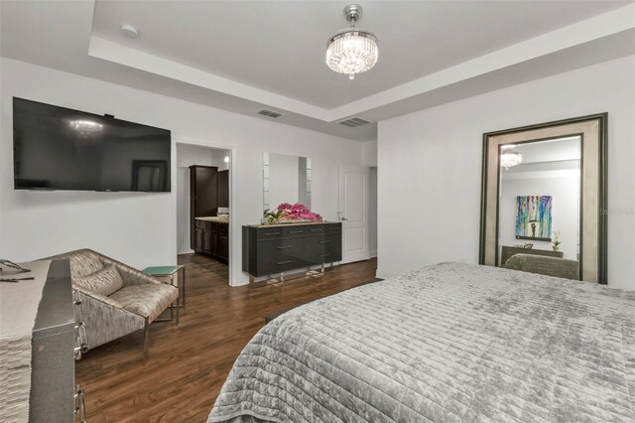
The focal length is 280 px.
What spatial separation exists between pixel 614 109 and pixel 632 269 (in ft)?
4.91

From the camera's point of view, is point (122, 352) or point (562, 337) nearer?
point (562, 337)

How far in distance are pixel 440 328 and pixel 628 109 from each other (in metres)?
3.08

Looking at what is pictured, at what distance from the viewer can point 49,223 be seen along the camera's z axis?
2807 mm

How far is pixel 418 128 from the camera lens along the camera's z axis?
4.10 metres

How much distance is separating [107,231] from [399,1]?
12.1 feet

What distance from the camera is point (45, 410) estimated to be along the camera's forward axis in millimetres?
764

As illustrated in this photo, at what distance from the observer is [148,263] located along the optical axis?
3.47 metres

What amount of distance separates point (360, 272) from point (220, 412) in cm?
414

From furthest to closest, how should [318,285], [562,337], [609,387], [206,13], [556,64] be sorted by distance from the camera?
[318,285] → [556,64] → [206,13] → [562,337] → [609,387]

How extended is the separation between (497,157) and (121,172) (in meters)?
4.23

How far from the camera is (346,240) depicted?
19.2 ft

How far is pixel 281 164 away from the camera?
15.9ft

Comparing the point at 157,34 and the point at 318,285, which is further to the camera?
the point at 318,285

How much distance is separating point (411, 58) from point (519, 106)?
1415mm

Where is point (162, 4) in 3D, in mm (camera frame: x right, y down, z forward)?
(-1200, -1598, 2154)

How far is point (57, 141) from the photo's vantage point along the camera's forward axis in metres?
2.48

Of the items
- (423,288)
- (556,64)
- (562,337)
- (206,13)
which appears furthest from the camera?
(556,64)

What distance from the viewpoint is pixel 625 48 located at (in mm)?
2447

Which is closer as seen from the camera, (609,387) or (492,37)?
(609,387)

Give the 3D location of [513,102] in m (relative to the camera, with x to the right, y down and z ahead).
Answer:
(2.28, -1.26, 3.24)

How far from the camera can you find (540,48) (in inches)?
101

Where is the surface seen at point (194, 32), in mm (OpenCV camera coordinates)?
(-1094, -1599, 2490)
